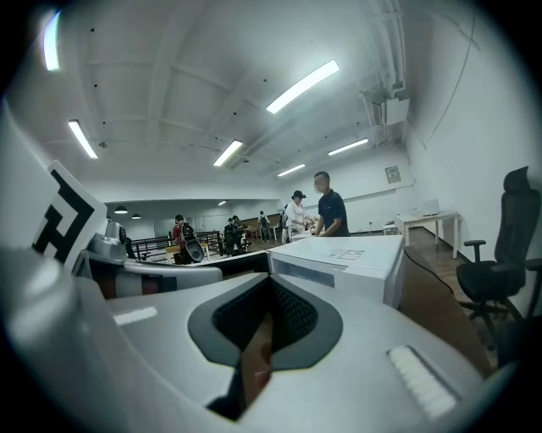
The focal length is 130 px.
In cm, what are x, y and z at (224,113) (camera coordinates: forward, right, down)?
(246.6, -109.9, -233.0)

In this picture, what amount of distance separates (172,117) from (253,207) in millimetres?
4792

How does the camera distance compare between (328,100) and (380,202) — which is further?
(380,202)

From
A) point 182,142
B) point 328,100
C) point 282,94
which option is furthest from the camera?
point 182,142

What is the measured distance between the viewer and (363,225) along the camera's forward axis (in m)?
4.318

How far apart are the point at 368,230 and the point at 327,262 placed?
209.23 inches

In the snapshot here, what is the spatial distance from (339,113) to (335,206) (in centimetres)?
303.9

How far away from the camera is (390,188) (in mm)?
3532

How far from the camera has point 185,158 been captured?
3.803 m

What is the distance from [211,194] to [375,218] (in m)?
6.136

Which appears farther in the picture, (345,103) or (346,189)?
(346,189)

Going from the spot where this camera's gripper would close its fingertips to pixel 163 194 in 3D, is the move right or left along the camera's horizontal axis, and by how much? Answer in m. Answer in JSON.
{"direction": "left", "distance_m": 3.366}

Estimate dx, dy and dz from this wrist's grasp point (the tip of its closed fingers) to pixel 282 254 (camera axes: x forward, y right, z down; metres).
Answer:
(0.339, 0.045, 0.098)

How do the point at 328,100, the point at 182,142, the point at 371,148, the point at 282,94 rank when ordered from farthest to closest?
the point at 371,148 → the point at 182,142 → the point at 328,100 → the point at 282,94

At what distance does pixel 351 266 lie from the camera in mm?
229

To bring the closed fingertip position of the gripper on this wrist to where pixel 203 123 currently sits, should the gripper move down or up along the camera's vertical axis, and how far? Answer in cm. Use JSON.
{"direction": "up", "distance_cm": 230.2}

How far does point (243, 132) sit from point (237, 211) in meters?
4.156

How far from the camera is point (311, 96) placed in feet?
6.916

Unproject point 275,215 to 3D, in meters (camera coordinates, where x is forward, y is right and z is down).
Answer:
(6.045, 0.183, 0.108)

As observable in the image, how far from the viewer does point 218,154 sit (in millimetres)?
4018

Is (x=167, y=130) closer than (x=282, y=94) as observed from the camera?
No

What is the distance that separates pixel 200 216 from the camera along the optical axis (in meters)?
6.110

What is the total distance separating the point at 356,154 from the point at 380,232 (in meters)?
3.079

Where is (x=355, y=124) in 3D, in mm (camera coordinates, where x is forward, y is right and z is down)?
(2942, 2459, -2606)

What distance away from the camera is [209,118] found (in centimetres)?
252.1

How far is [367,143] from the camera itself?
3592mm

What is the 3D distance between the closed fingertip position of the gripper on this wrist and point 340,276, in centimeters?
22.1
